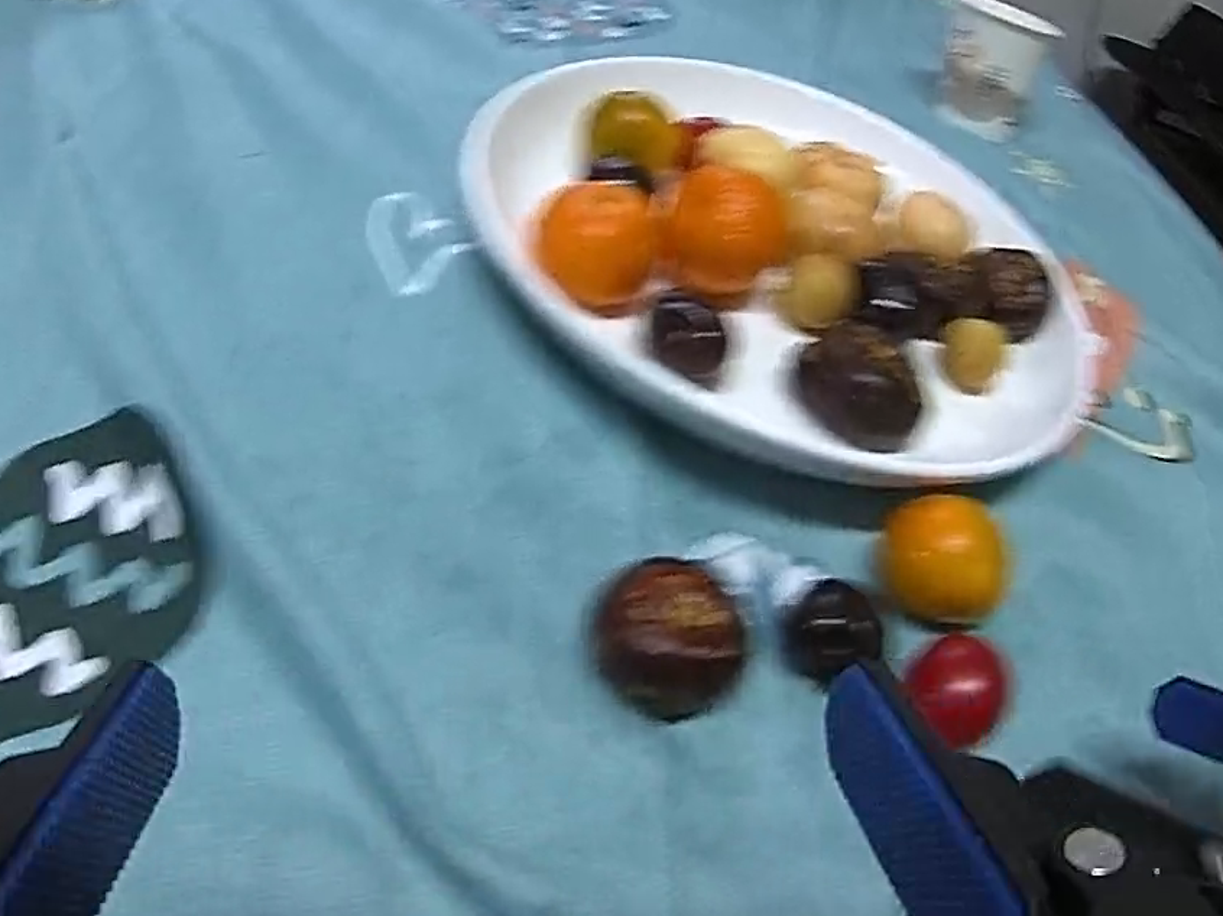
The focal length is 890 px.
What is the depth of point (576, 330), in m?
0.251
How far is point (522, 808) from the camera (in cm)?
18.8
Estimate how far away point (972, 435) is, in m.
0.280
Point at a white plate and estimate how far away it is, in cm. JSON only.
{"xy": [518, 153], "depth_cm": 33.2}
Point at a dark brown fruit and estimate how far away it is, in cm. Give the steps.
Position in the image: (671, 636)
Edges: (612, 582), (725, 694)
Span in the image = sqrt((725 - 612)^2 + (694 - 582)^2) = 159 px
Real span ≈ 3.9 cm
Distance from the camera = focal length * real span / span in the image = 890 * 3.9 / 159 = 21.8 cm
